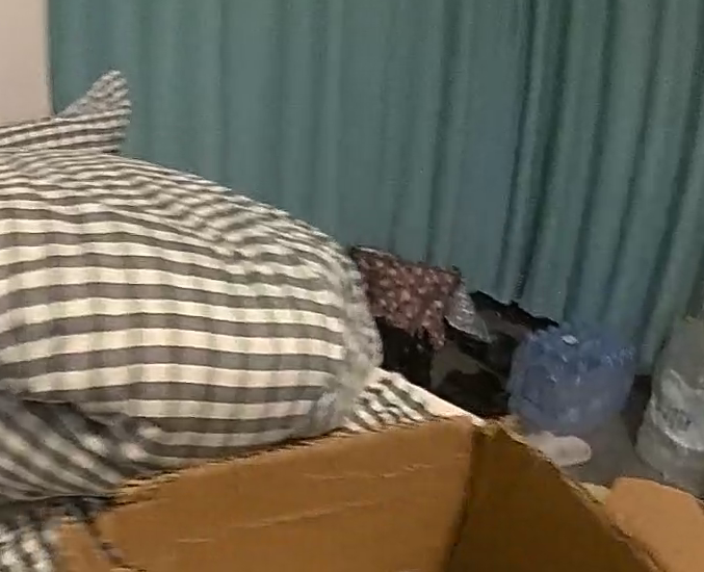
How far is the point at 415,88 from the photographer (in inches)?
77.30

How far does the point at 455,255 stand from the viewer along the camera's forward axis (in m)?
2.343

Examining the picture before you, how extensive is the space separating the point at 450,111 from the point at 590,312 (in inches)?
32.88

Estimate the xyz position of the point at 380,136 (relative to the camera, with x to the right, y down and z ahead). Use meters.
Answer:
(0.097, -0.466, 1.966)

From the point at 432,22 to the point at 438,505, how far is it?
1.811m

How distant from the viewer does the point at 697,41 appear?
5.669 ft

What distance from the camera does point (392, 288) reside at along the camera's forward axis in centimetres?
203.6

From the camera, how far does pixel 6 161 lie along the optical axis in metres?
0.418

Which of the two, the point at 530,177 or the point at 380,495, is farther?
the point at 530,177

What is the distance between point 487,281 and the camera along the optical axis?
2471 millimetres

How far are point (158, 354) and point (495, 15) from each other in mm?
2064

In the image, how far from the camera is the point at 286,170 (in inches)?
70.08

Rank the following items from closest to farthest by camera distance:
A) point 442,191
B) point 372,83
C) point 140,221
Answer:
1. point 140,221
2. point 372,83
3. point 442,191

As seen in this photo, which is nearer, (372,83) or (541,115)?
(372,83)

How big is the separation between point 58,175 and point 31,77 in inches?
36.65

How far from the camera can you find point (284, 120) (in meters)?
1.713

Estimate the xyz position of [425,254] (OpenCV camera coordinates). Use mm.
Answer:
(260, -117, 2265)

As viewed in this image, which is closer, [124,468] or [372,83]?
[124,468]

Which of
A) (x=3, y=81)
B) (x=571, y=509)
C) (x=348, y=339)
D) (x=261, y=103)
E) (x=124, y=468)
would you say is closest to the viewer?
(x=571, y=509)

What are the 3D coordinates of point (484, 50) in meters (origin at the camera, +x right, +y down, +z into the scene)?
(0.461, -0.811, 2.051)

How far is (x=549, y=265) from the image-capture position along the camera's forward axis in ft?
7.600

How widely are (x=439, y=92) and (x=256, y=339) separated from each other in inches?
71.63

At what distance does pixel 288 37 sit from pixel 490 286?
1273 millimetres
